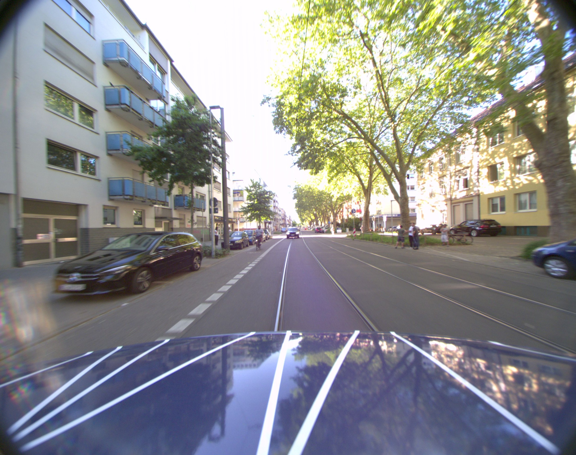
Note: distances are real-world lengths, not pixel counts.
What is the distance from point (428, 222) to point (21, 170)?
135 feet

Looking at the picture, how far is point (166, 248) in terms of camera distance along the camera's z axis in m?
6.82

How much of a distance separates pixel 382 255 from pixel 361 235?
17225 millimetres

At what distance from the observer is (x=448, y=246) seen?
1354 cm

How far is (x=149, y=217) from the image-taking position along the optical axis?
15.7 meters

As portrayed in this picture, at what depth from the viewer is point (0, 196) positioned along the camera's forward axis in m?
7.88

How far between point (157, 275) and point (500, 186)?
1163 inches

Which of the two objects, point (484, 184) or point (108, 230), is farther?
point (484, 184)

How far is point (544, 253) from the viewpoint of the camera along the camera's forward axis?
591cm

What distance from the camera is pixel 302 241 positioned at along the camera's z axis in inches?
925

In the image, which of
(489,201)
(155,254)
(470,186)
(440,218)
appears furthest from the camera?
(440,218)

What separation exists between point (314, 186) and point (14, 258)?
158ft

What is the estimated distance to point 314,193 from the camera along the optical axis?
54068 millimetres

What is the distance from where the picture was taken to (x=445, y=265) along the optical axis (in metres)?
8.31

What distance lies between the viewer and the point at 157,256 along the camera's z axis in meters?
5.80

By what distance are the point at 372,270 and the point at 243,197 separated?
48673 mm

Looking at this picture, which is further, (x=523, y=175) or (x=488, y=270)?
(x=523, y=175)

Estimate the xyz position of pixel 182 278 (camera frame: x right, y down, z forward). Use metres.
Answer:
(-3.82, 1.76, 7.27)

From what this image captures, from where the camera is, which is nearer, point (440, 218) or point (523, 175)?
point (523, 175)

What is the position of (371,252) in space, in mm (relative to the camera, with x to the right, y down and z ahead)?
(4970, 1402, 12273)

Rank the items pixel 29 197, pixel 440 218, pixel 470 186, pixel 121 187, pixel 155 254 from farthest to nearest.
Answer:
1. pixel 440 218
2. pixel 470 186
3. pixel 121 187
4. pixel 29 197
5. pixel 155 254

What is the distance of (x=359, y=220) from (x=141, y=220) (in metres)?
59.2

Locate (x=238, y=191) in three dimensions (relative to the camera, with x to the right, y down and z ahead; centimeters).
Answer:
(-1345, -1022, 5398)
